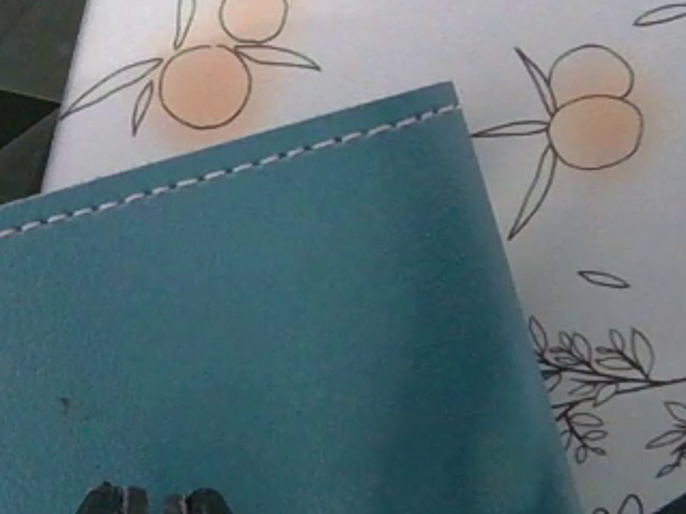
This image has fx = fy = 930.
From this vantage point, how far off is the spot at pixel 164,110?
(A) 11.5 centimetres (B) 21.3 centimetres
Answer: (A)
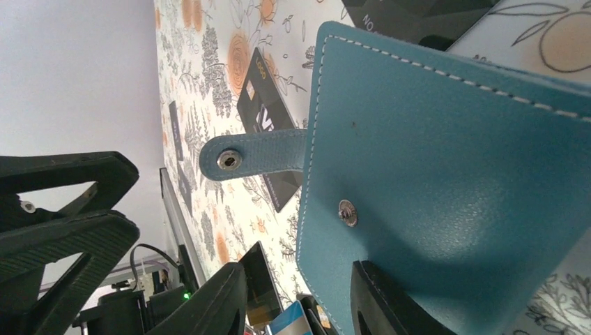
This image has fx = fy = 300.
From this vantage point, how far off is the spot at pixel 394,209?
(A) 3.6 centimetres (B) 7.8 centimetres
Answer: (B)
